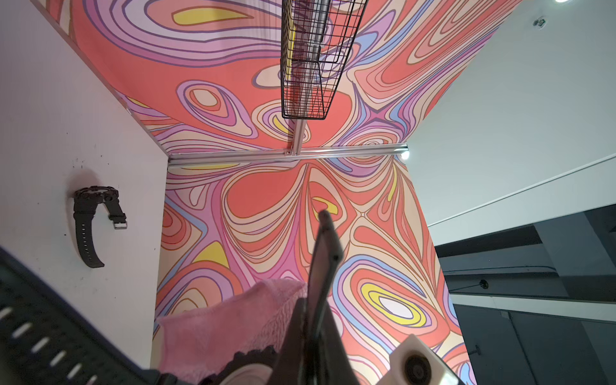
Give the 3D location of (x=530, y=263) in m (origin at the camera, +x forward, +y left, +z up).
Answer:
(1.912, -1.971, -0.618)

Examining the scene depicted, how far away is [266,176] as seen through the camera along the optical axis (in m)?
0.825

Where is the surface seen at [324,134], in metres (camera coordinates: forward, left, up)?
(0.809, -0.059, 0.193)

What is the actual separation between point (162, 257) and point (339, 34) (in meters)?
0.766

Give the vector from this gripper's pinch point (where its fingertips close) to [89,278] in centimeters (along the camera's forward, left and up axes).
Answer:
(27.8, 38.2, -9.4)

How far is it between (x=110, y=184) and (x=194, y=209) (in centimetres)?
30.5

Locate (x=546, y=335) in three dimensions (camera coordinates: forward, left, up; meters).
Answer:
(2.046, -2.263, -1.300)

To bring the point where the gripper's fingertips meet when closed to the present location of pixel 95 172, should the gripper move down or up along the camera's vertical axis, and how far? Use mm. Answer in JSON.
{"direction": "up", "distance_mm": 81}

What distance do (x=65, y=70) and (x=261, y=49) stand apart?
348mm

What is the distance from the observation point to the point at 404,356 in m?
0.167

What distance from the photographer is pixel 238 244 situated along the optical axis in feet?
2.360

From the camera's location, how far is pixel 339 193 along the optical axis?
0.841m

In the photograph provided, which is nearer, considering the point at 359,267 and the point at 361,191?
the point at 359,267

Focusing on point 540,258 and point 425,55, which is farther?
point 540,258

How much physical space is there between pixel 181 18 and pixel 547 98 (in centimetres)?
186.4

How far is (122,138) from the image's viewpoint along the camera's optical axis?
494 mm

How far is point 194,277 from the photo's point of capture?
0.668m

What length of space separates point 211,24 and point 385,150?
74.1 centimetres

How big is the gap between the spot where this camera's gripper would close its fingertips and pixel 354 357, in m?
0.715

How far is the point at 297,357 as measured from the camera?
0.206 feet

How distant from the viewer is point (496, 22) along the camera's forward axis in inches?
20.96

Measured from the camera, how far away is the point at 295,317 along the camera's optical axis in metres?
0.080

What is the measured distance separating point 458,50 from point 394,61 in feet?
0.587

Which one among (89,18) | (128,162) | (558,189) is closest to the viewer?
(89,18)

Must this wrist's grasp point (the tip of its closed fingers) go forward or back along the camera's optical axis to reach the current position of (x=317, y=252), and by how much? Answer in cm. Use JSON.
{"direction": "back", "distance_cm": 3.1}

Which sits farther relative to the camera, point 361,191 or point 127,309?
point 361,191

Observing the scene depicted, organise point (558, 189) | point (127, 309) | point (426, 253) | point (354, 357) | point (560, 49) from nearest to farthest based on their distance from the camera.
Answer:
point (127, 309) → point (354, 357) → point (426, 253) → point (560, 49) → point (558, 189)
